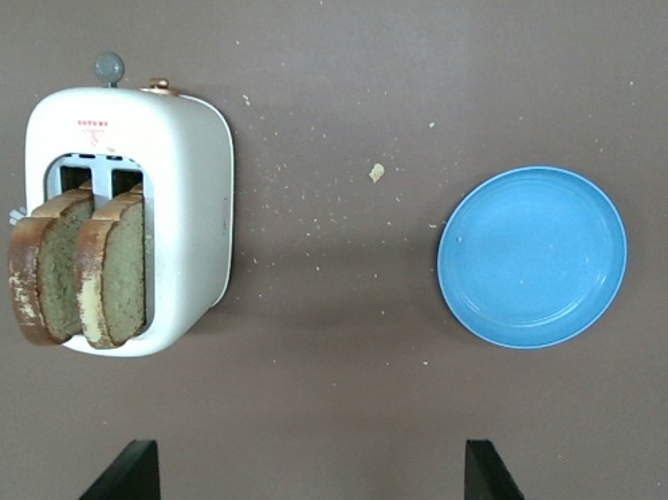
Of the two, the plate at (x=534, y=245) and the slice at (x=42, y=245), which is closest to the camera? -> Depth-wise, of the plate at (x=534, y=245) and the slice at (x=42, y=245), the nearer is the slice.
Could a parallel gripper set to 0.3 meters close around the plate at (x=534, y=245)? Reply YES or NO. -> YES
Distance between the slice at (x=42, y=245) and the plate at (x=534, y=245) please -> The vector from the slice at (x=42, y=245) to the plate at (x=534, y=245) has a length of 0.462 meters.
